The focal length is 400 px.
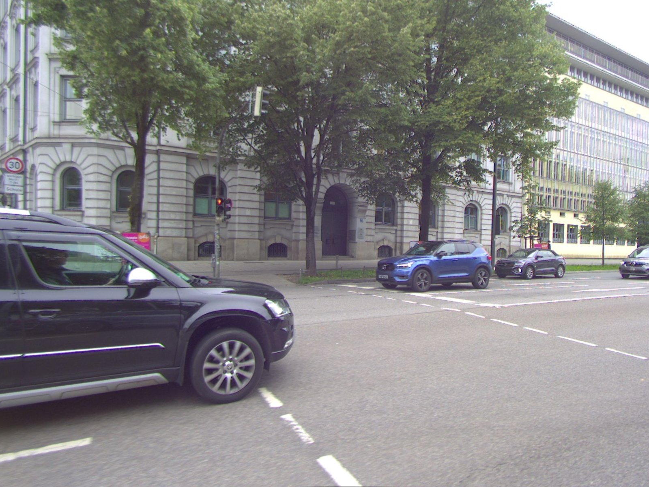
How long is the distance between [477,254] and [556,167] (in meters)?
33.3

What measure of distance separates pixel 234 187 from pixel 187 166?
2.84m

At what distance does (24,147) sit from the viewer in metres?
23.4

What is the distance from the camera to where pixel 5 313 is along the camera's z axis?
2.94 metres

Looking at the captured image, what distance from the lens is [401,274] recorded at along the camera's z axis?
12.6 m

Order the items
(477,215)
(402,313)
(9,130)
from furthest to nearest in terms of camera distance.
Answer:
(477,215) > (9,130) > (402,313)

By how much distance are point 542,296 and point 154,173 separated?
2042 centimetres

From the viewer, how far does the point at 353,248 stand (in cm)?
2836

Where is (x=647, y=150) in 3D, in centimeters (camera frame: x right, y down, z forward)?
(4121, -1141, 4846)

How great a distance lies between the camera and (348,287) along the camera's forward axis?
44.0 feet

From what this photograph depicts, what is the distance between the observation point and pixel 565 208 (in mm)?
40813

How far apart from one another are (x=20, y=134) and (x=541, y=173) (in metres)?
41.4

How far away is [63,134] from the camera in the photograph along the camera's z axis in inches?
864

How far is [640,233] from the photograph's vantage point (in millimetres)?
32728

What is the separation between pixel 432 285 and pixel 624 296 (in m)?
5.23

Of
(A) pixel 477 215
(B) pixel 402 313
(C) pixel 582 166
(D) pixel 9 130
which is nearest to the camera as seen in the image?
(B) pixel 402 313

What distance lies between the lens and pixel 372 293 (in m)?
11.3

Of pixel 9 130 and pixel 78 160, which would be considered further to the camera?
pixel 9 130

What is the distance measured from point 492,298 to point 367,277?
8010mm

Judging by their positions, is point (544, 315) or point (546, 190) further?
point (546, 190)

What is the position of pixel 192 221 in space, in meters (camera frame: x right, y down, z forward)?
(-7.70, -1.23, 23.98)

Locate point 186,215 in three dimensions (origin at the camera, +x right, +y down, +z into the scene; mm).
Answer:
(-7921, -1540, 23666)

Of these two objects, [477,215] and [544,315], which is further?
[477,215]
